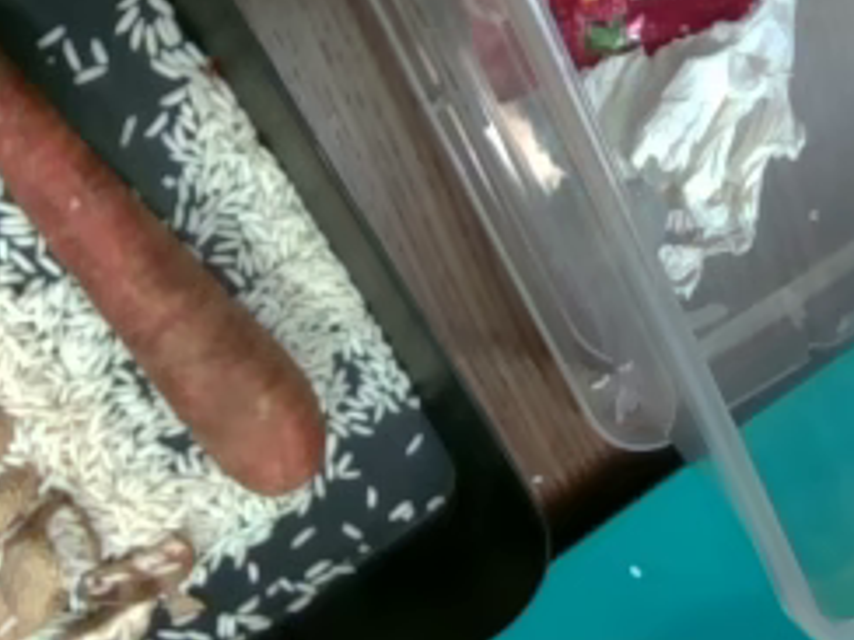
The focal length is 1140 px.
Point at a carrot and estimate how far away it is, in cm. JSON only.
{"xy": [215, 358], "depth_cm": 24.4}
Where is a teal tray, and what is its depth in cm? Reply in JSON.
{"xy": [649, 627], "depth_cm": 35.5}
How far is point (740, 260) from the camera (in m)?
0.32
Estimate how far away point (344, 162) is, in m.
0.27
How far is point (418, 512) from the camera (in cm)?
30.8
